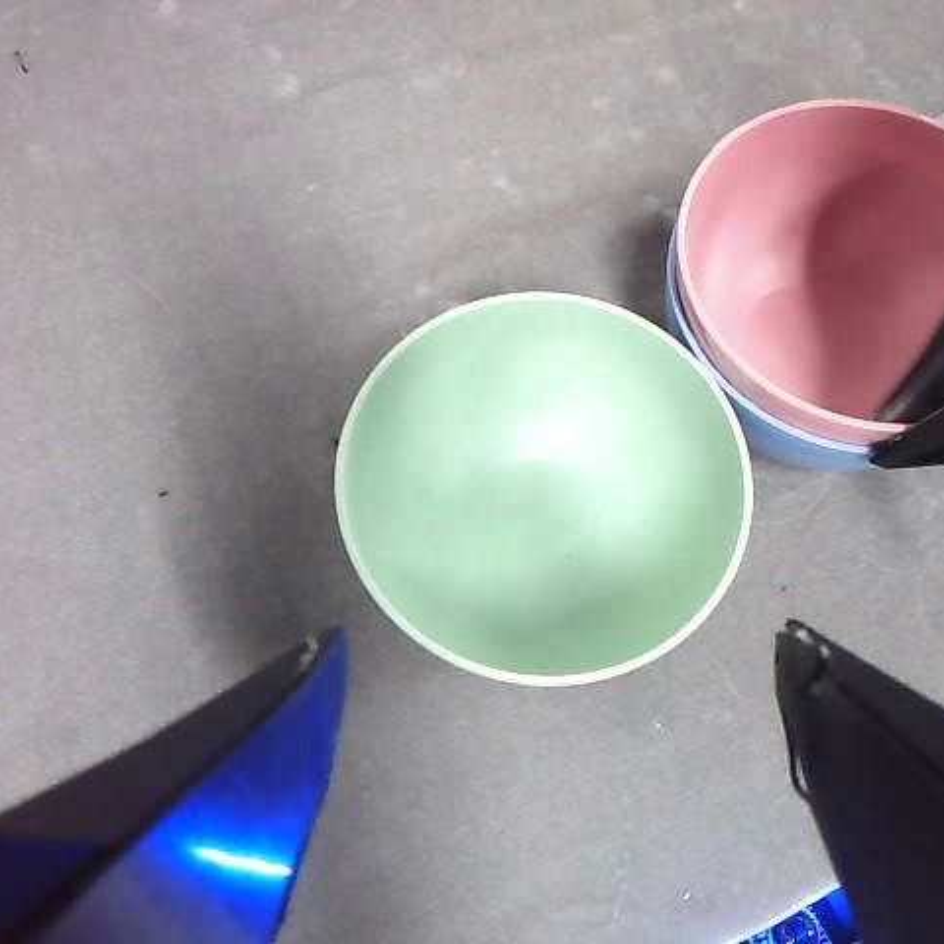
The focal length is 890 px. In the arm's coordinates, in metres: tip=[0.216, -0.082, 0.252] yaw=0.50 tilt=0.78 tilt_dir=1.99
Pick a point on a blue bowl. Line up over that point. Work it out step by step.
Blue bowl: at (787, 443)
Where the gripper would land: (524, 809)
Gap right in the image ≈ 0.101 m
Gap up in the image ≈ 0.131 m
Image right, in the arm's axes = (cos(yaw), sin(yaw)) = (cos(0.50), sin(0.50)) = (0.878, 0.479)
Image up, in the arm's axes = (-sin(yaw), cos(yaw)) = (-0.479, 0.878)
Move = gap right × image right + gap up × image up = 0.101 × (0.878, 0.479) + 0.131 × (-0.479, 0.878) = (0.026, 0.163) m
Goal = tip + move = (0.216, -0.082) + (0.026, 0.163) = (0.242, 0.081) m
Length of the move = √(0.026² + 0.163²) = 0.165 m
Lined up before moving (within 0.02 m)? 0.165 ≥ 0.02, so no
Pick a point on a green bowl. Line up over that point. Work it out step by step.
Green bowl: at (545, 500)
Where the gripper would land: (524, 809)
Gap right in the image ≈ 0.008 m
Gap up in the image ≈ 0.125 m
Image right, in the arm's axes = (cos(yaw), sin(yaw)) = (cos(0.50), sin(0.50)) = (0.878, 0.479)
Image up, in the arm's axes = (-sin(yaw), cos(yaw)) = (-0.479, 0.878)
Move = gap right × image right + gap up × image up = 0.008 × (0.878, 0.479) + 0.125 × (-0.479, 0.878) = (-0.053, 0.114) m
Goal = tip + move = (0.216, -0.082) + (-0.053, 0.114) = (0.163, 0.032) m
Length of the move = √((-0.053)² + 0.114²) = 0.126 m
Lined up before moving (within 0.02 m)? 0.126 ≥ 0.02, so no
